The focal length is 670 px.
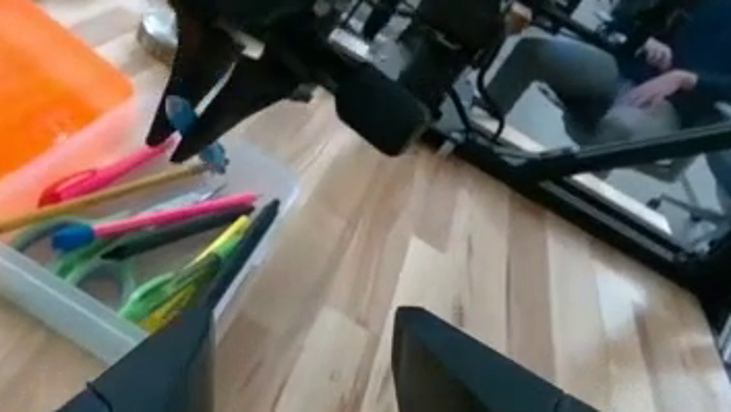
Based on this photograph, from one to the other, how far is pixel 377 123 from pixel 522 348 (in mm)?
282

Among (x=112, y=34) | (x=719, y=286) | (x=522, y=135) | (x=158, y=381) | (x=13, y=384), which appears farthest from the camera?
(x=522, y=135)

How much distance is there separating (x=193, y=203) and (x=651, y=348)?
17.01 inches

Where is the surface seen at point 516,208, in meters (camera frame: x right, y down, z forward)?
(0.152, 0.003, 0.729)

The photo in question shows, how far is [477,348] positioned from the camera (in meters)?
0.091

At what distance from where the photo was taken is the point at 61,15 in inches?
22.04

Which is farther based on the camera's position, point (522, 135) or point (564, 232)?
point (522, 135)

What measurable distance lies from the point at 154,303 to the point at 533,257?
413mm

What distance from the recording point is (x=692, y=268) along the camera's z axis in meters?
0.766

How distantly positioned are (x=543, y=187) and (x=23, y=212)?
557 mm

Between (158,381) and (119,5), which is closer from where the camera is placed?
(158,381)

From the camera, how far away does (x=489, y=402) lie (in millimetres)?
75

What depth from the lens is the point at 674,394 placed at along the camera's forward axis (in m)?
0.585

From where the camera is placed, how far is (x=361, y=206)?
566mm

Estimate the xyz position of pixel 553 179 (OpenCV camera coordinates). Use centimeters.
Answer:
(19.5, -2.8, 75.3)

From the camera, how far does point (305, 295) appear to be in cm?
43.9

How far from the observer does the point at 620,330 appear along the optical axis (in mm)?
628

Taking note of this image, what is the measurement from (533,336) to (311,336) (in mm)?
210

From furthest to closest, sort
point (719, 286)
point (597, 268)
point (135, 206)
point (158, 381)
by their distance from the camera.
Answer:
point (719, 286) > point (597, 268) > point (135, 206) > point (158, 381)

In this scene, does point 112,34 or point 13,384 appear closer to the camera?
point 13,384

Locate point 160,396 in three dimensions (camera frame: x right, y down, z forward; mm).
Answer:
(-22, 21, 69)

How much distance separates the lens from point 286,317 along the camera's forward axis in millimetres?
411

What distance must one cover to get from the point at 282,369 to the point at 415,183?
1.031 feet
